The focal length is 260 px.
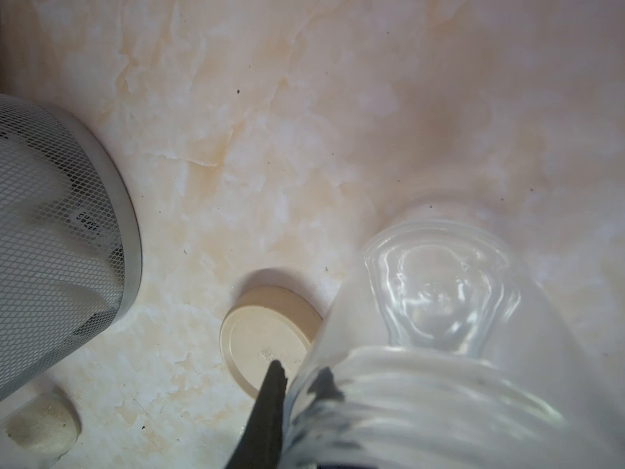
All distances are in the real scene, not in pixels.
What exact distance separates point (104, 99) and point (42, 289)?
138mm

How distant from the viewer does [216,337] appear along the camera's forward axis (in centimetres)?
22.7

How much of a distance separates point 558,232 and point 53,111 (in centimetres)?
34.6

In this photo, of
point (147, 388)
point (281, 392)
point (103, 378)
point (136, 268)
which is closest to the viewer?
point (281, 392)

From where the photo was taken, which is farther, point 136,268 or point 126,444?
point 126,444

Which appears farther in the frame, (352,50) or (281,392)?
(352,50)

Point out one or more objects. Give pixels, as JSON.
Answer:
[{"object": "glass", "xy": [441, 325]}]

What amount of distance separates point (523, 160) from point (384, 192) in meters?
0.06

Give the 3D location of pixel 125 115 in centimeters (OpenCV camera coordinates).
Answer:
(-14.7, -8.7, 19.6)

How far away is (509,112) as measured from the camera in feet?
0.41

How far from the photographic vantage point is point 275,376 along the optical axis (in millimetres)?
85

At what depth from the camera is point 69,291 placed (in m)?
0.18

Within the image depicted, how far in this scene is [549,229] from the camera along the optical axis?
0.13 m

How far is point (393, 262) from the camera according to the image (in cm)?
15.0

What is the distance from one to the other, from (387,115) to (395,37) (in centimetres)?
3.4

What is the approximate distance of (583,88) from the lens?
0.376ft

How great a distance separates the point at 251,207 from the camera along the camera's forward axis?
182 mm

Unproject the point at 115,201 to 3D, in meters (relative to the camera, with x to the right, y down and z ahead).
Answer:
(-0.161, -0.025, 0.205)
